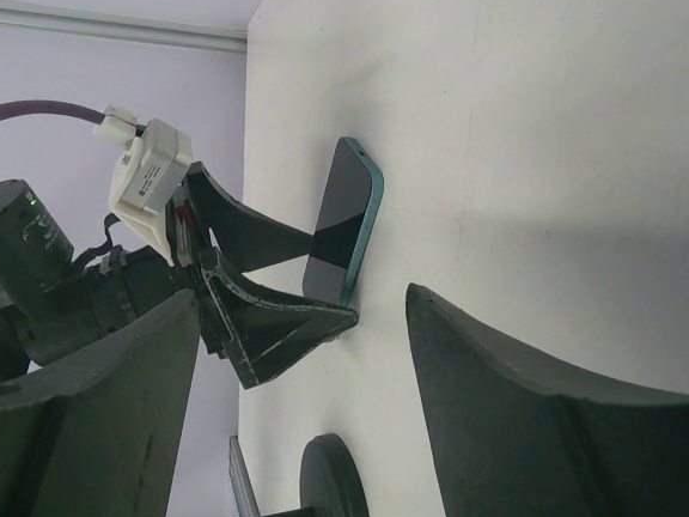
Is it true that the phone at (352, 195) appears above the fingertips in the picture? yes
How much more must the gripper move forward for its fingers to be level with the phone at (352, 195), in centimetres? 14.0
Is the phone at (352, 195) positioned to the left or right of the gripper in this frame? right
